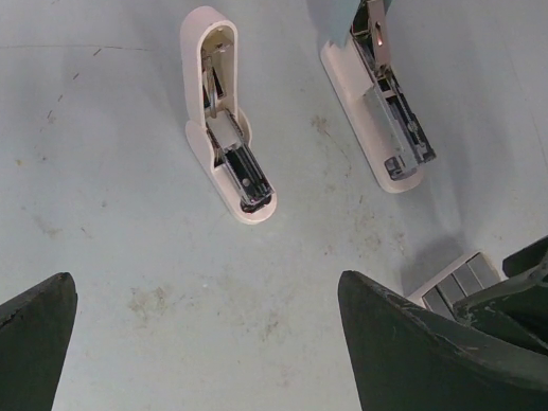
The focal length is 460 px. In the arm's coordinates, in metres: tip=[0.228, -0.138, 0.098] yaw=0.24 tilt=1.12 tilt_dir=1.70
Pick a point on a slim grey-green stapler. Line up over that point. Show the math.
Slim grey-green stapler: pixel (387, 132)
Spot straight below the gripper: (168, 301)
Error right in the image: about 0.123 m
Error up in the image: about 0.096 m
Image right, in the arm's axes = (cos(yaw), sin(yaw)) = (cos(0.24), sin(0.24)) = (0.971, 0.238)
Image up, in the arm's axes = (-sin(yaw), cos(yaw)) = (-0.238, 0.971)
Move = error right * image right + error up * image up = 0.123 * (0.971, 0.238) + 0.096 * (-0.238, 0.971) = (0.097, 0.122) m
New position = tip + move = (0.228, -0.138) + (0.097, 0.122) = (0.325, -0.016) m
Distance to move = sqrt(0.097^2 + 0.122^2) = 0.156 m
Lined up already (within 0.02 m)? 0.156 >= 0.02, so no
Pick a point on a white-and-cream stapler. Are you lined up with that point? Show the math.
White-and-cream stapler: pixel (228, 148)
Spot straight below the gripper: (168, 301)
Error right in the image: about 0.028 m
Error up in the image: about 0.079 m
Image right, in the arm's axes = (cos(yaw), sin(yaw)) = (cos(0.24), sin(0.24)) = (0.971, 0.238)
Image up, in the arm's axes = (-sin(yaw), cos(yaw)) = (-0.238, 0.971)
Move = error right * image right + error up * image up = 0.028 * (0.971, 0.238) + 0.079 * (-0.238, 0.971) = (0.008, 0.083) m
New position = tip + move = (0.228, -0.138) + (0.008, 0.083) = (0.236, -0.055) m
Distance to move = sqrt(0.008^2 + 0.083^2) = 0.083 m
Lined up (within 0.02 m)? 0.083 >= 0.02, so no
